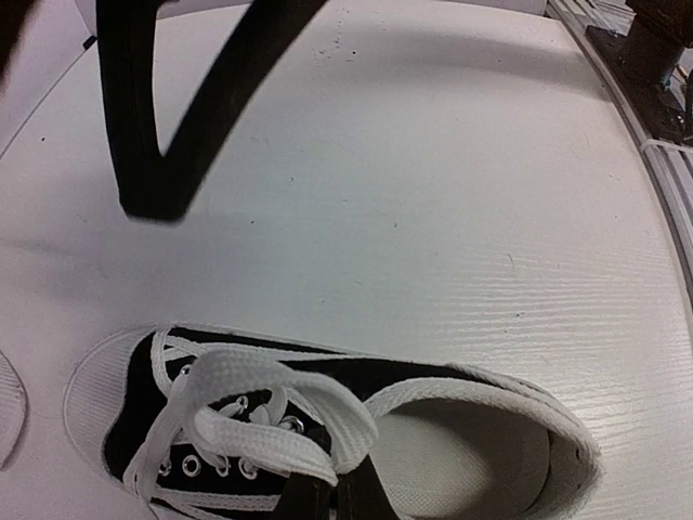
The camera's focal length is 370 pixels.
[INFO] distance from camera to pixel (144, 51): 72 millimeters.
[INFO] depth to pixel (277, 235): 227 millimeters.
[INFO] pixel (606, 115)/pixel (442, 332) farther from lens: Pixel (606, 115).
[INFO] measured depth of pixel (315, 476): 68 millimeters.
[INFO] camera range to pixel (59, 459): 160 millimeters.
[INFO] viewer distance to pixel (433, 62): 312 millimeters.
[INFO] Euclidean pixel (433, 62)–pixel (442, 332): 259 millimeters.
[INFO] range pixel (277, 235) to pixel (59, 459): 208 millimeters.
